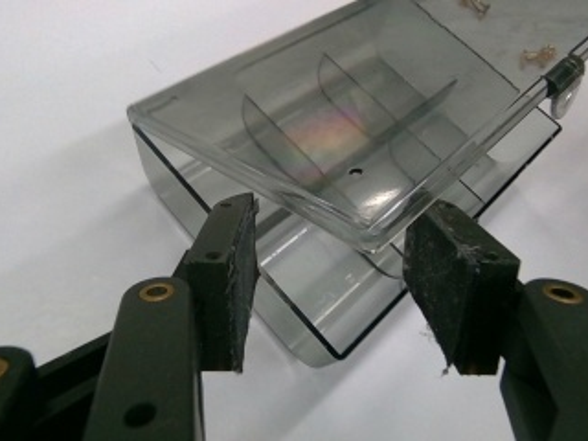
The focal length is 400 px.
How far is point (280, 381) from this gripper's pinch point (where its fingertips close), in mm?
88

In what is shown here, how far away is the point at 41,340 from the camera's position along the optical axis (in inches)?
6.23

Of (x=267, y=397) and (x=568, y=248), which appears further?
(x=568, y=248)

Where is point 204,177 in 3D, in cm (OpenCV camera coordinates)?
(-4.5, -2.2, 20.2)

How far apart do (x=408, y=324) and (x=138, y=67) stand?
204 millimetres

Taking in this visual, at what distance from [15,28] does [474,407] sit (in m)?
0.313

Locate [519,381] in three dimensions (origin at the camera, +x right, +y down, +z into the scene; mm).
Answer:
(39, 28, 69)

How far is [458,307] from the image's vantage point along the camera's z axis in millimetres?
77

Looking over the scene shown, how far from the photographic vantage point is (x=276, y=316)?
15.8 cm

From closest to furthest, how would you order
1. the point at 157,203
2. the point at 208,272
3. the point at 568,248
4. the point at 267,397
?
the point at 208,272 < the point at 267,397 < the point at 157,203 < the point at 568,248

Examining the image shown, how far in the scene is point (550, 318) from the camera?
0.064 meters

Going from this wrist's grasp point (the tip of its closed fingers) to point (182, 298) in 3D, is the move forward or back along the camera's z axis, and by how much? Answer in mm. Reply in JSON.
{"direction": "back", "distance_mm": 40}

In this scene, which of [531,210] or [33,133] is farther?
[531,210]

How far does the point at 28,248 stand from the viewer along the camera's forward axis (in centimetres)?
17.2

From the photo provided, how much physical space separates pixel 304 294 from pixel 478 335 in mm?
115

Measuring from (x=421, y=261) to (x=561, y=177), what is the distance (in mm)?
223

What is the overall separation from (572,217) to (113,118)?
276mm

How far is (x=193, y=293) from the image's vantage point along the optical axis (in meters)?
0.077

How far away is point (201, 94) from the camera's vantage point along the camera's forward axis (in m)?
0.177

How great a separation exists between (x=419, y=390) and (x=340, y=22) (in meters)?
0.188

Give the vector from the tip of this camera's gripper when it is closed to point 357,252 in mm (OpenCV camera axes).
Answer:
(22, 14, 89)

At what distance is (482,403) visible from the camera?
18.3 cm

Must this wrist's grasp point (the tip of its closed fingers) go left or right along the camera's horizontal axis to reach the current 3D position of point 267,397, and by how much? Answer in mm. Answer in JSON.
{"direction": "left", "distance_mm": 20}

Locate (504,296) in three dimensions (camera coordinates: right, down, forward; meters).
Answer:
(0.039, 0.014, 0.073)

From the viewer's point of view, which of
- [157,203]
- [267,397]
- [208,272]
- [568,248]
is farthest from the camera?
[568,248]

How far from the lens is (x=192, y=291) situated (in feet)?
0.249

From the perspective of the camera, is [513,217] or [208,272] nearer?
[208,272]
